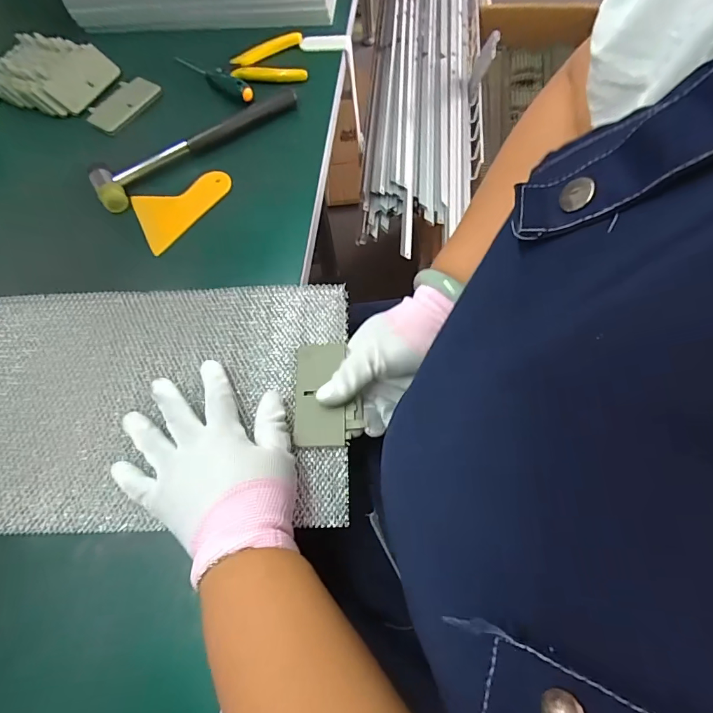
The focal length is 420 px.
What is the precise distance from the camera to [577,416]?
0.15m

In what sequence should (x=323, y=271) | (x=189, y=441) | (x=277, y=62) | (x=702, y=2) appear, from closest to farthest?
1. (x=702, y=2)
2. (x=189, y=441)
3. (x=277, y=62)
4. (x=323, y=271)

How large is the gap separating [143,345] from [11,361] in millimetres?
119

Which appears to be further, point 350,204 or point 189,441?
point 350,204

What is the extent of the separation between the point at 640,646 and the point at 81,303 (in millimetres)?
446

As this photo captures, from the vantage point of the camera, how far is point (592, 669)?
11.7cm

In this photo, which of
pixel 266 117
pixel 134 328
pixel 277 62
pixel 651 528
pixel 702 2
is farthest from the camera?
pixel 277 62

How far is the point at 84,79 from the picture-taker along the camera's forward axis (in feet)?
1.68

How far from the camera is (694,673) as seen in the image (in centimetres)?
10.0

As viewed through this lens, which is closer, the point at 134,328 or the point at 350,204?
the point at 134,328

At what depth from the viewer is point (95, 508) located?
32.1 centimetres

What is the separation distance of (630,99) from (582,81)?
0.402 ft

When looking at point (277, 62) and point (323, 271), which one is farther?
point (323, 271)

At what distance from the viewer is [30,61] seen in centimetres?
49.7

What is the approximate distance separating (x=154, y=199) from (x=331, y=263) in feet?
2.80

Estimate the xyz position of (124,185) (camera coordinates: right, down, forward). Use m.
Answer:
(-0.240, -0.177, 0.439)

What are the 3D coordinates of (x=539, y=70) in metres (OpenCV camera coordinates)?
(0.369, -0.577, 0.853)

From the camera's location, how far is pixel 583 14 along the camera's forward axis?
877 millimetres

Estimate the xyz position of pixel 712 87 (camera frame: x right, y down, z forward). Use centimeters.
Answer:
(11.4, -8.6, 13.6)

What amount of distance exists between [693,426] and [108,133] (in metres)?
0.59

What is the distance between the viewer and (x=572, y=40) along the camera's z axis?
899 millimetres

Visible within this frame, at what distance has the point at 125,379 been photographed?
0.36 meters

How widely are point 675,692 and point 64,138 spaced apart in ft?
2.17
